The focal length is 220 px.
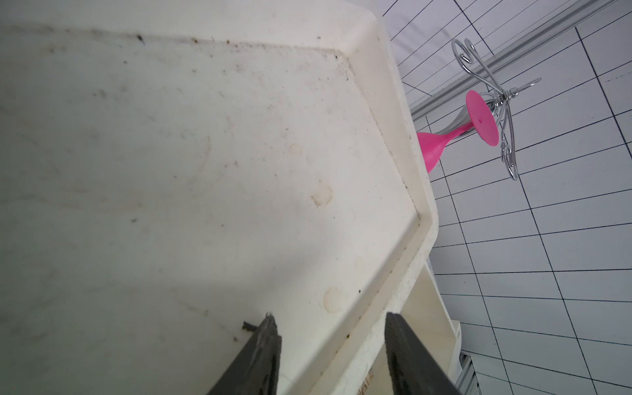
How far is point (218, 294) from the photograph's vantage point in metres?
0.092

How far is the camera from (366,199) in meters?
0.166

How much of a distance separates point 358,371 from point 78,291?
118mm

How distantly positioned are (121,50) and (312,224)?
11.1 centimetres

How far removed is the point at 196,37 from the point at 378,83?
134 mm

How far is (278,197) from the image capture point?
0.394 feet

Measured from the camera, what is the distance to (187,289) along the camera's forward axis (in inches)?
3.39

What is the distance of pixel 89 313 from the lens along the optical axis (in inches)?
2.73

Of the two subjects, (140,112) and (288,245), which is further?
(288,245)

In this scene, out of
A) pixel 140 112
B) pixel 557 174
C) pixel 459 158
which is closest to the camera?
pixel 140 112

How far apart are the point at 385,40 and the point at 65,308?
22.4 cm

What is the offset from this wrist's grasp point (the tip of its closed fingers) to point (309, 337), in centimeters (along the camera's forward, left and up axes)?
(1.8, 0.9, -1.6)

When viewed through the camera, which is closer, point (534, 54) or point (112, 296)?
point (112, 296)

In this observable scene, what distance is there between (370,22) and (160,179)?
178 millimetres

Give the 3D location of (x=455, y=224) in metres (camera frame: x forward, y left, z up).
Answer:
(0.655, -0.381, -0.073)

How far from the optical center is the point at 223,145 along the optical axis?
107mm

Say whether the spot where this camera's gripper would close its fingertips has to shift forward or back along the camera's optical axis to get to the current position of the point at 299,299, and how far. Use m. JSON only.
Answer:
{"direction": "forward", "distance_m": 0.019}

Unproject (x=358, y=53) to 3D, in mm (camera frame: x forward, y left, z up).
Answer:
(186, -27, 113)

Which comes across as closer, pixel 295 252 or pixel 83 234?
pixel 83 234

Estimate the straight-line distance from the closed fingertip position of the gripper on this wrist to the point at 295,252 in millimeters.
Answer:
37

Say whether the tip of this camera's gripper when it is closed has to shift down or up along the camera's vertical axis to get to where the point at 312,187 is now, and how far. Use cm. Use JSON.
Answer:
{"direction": "up", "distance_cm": 5.7}

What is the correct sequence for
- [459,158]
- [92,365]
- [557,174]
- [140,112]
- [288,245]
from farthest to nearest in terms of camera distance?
[459,158] → [557,174] → [288,245] → [140,112] → [92,365]

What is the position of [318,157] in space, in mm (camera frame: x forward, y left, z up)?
(144, 5, 24)

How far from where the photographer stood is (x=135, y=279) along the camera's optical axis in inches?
3.06

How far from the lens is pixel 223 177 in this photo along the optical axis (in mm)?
104

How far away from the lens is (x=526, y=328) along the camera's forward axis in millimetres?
560

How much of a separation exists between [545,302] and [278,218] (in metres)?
0.721
